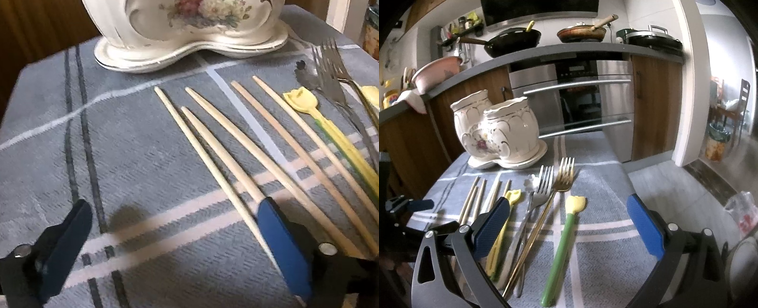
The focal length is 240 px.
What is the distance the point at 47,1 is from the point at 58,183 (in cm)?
46.8

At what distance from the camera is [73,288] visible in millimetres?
100

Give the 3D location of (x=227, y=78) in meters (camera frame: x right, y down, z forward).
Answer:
(0.033, -0.063, 0.190)

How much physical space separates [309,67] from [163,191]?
178mm

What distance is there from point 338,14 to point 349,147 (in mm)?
1113

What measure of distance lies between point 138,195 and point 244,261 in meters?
0.07

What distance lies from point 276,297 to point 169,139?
115 millimetres

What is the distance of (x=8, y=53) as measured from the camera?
0.39m

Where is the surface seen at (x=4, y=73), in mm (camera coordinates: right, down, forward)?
(-445, -190, 414)

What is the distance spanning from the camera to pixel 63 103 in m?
0.18

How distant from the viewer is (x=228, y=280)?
0.10 meters

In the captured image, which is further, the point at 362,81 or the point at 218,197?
the point at 362,81

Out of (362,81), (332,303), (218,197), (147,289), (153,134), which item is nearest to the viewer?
(332,303)

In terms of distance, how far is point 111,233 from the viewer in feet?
0.40

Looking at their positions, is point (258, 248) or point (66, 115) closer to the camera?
point (258, 248)

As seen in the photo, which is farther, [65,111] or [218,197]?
[65,111]

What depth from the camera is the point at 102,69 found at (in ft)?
0.68

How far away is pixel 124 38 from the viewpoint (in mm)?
161

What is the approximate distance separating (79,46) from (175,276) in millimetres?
264

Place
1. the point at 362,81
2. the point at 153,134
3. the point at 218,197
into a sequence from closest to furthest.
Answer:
1. the point at 218,197
2. the point at 153,134
3. the point at 362,81

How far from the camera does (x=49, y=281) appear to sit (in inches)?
2.40

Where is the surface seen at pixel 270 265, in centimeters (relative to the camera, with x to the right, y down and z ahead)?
(4.1, 5.6, 10.5)

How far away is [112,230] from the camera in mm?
121
